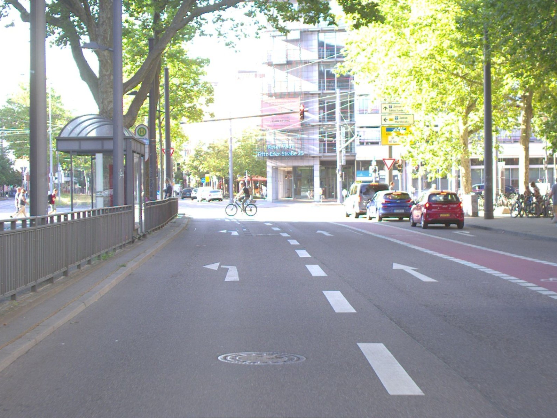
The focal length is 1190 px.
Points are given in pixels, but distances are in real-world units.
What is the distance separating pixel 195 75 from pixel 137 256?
34298mm

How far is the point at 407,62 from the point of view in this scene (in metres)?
60.7

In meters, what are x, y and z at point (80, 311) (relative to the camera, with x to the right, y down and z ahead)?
(-2.36, 1.21, 14.22)

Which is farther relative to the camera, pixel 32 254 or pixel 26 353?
pixel 32 254

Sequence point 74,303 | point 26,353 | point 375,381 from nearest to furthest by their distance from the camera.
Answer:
1. point 375,381
2. point 26,353
3. point 74,303

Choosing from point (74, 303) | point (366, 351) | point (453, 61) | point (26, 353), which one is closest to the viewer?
point (26, 353)

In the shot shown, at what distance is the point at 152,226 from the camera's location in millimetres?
31756

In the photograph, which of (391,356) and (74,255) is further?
(74,255)

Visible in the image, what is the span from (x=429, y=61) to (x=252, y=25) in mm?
12882

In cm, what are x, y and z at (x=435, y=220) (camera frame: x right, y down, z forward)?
(605, 43, 4613)

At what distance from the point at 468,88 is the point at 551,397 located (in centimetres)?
5598

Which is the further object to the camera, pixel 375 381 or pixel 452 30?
pixel 452 30

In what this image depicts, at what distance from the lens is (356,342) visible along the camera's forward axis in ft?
39.5

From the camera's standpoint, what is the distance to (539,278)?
20.7 meters

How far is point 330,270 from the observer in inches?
875

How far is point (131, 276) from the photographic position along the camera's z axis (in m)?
19.9

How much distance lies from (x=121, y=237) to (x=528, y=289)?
9.17 meters

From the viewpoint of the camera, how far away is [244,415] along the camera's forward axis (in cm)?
808

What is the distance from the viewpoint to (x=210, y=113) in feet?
187

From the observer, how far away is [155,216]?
33108mm

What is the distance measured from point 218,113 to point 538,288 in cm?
3984

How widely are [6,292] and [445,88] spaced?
5633cm

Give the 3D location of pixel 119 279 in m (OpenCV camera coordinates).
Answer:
(-2.52, 1.11, 18.85)
